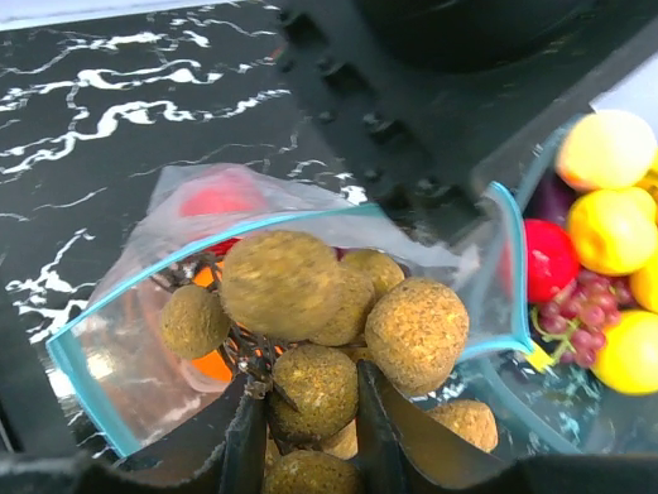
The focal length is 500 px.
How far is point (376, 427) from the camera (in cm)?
9.4
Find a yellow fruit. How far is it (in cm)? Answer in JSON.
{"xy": [643, 358], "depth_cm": 44.5}
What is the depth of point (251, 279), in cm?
12.1
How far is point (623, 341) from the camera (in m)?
0.452
